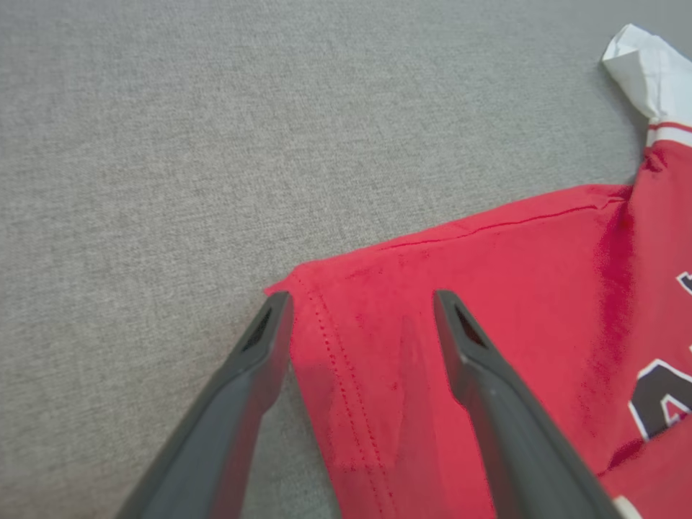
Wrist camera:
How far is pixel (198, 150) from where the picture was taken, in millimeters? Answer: 155
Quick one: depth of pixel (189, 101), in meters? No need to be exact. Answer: 0.17
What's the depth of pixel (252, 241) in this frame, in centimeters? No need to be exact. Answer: 14
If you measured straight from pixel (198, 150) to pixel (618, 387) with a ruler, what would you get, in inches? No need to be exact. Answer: 8
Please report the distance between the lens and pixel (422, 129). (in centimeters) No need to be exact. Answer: 19
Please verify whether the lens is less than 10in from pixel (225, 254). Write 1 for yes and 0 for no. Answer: 1
